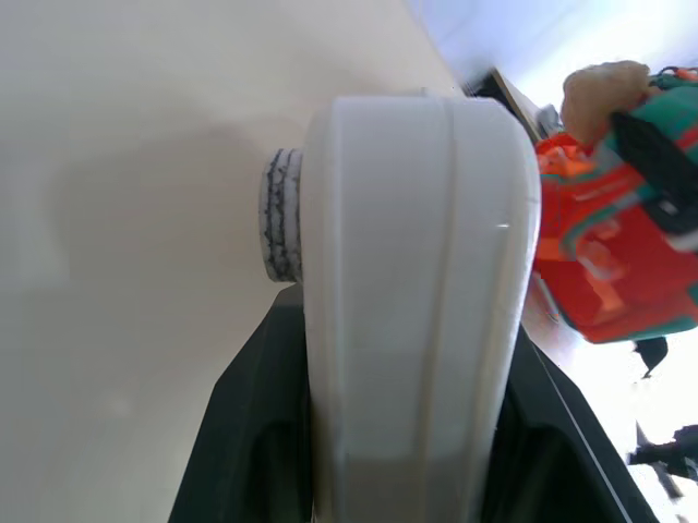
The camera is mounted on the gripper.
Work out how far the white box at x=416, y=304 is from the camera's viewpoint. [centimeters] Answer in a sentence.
In camera coordinates, the white box at x=416, y=304 has a depth of 5.5 centimetres.
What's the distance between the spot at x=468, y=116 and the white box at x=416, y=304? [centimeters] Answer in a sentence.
The spot at x=468, y=116 and the white box at x=416, y=304 sit about 2.7 centimetres from each other.
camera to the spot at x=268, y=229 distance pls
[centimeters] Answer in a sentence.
The distance from the camera to the spot at x=268, y=229 comes out to 6.6 centimetres.
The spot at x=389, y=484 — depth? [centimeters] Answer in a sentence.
The camera is separated from the spot at x=389, y=484 by 5.9 centimetres.
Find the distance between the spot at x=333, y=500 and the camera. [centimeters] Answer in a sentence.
The spot at x=333, y=500 is at a depth of 6.1 centimetres.
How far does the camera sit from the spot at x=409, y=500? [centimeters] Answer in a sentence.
Relative to the camera, the spot at x=409, y=500 sits at a depth of 6.0 centimetres.
